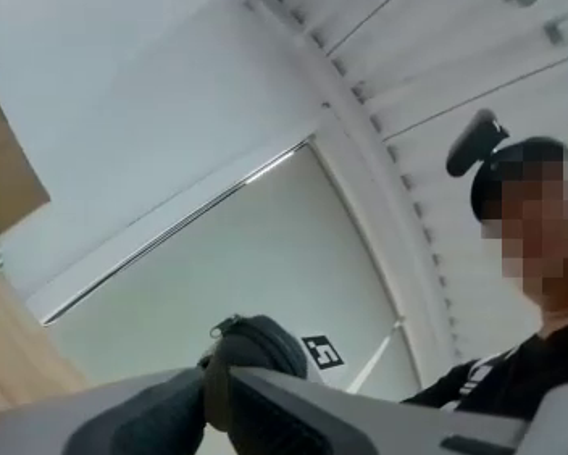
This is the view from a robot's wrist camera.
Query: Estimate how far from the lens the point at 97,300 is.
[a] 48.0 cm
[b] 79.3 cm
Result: [b]
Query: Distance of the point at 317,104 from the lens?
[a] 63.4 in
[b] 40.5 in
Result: [a]
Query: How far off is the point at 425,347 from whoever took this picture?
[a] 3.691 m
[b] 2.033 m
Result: [b]
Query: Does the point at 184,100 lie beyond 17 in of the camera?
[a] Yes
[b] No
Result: [a]
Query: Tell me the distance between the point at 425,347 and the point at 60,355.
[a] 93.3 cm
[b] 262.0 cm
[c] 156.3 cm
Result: [b]
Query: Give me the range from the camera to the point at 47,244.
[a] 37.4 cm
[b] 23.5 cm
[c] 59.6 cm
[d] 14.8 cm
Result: [c]
